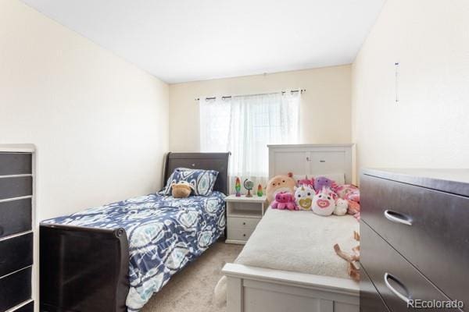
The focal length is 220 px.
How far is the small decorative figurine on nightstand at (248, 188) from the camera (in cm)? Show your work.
Edge pixels: (248, 178), (249, 197)
Actual size: about 26.1 cm
Size in pixels = sqrt((249 - 248)^2 + (197 - 178)^2) = 19 px
Depth = focal length * actual size / size in pixels = 220 * 26.1 / 19 = 302.2 cm
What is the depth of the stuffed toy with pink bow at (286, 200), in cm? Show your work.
Edge pixels: (270, 204), (296, 204)
Actual size: about 27.0 cm
Size in pixels = 296 - 270 = 26 px
Depth = focal length * actual size / size in pixels = 220 * 27.0 / 26 = 228.5 cm
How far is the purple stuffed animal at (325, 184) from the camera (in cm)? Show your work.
Edge pixels: (314, 182), (334, 182)
Actual size: about 23.6 cm
Size in pixels = 334 - 314 = 20 px
Depth = focal length * actual size / size in pixels = 220 * 23.6 / 20 = 259.6 cm
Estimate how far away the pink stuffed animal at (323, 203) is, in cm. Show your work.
Edge pixels: (323, 187), (323, 216)
Actual size: about 26.3 cm
Size in pixels = 216 - 187 = 29 px
Depth = focal length * actual size / size in pixels = 220 * 26.3 / 29 = 199.5 cm
